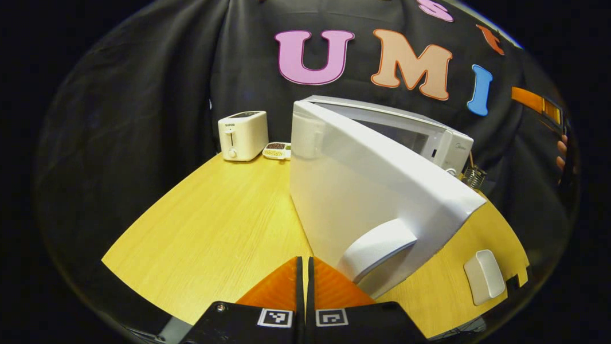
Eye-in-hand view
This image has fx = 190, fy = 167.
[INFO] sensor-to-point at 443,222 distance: 7.5 centimetres
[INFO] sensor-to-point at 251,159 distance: 60.7 centimetres
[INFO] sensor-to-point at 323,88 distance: 66.1 centimetres
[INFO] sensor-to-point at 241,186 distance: 46.5 centimetres
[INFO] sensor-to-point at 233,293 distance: 19.5 centimetres
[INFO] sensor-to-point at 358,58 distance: 56.3 centimetres
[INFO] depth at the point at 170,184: 60.5 centimetres
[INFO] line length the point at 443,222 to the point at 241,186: 46.1 centimetres
